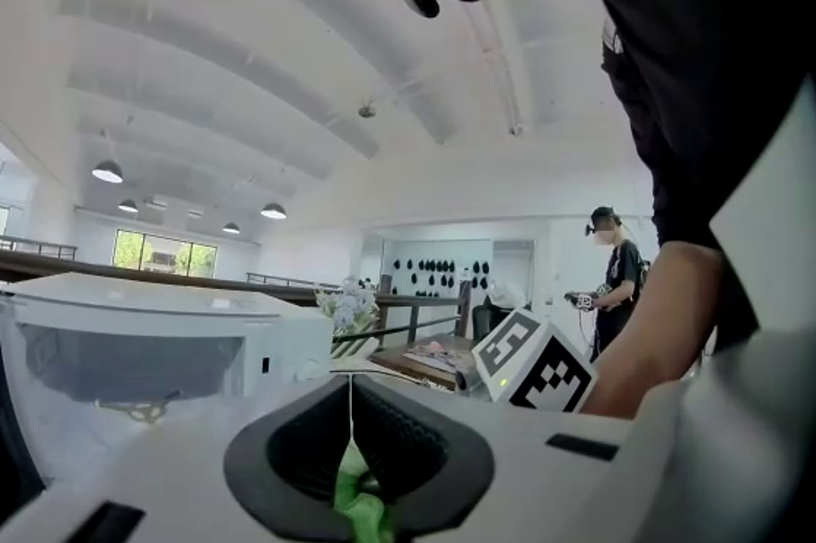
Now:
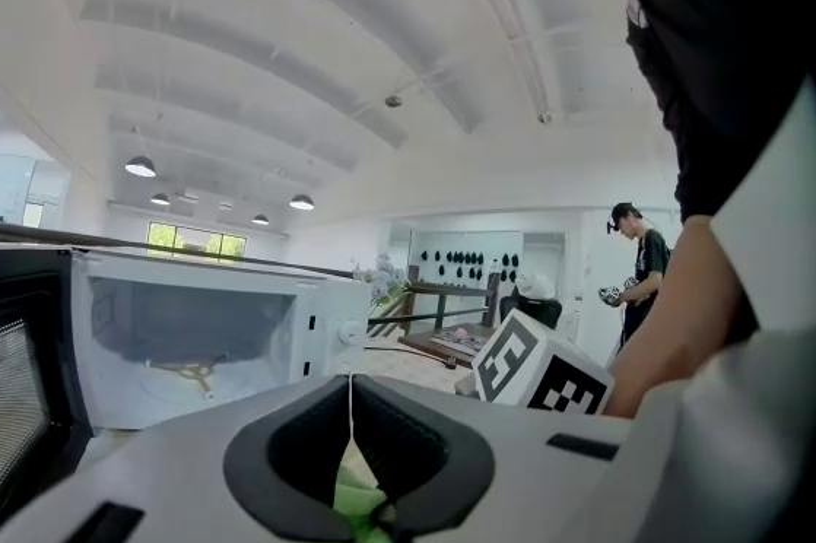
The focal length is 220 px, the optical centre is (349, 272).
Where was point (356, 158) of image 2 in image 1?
[329, 167]
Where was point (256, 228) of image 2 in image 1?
[226, 237]
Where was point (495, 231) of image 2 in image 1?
[466, 239]
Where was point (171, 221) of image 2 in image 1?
[139, 228]
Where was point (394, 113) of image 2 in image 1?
[368, 123]
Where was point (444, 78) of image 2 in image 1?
[418, 89]
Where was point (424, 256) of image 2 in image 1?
[396, 264]
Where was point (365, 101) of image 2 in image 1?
[339, 110]
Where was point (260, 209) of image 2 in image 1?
[231, 217]
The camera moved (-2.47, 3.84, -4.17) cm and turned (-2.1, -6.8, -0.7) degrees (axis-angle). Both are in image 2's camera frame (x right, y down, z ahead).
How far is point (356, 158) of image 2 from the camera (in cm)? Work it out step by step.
Same point in image 1: (329, 167)
Lens distortion: small
Corrected for the turn = (329, 167) rotated by (2.1, 6.8, 0.7) degrees = (356, 157)
Disparity in y = 157 - 158 = -1 px, too small to triangulate
Depth by eye ≈ 432.5 cm
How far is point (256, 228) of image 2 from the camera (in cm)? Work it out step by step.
Same point in image 1: (226, 237)
Lens distortion: too large to triangulate
Depth by eye ≈ 578.3 cm
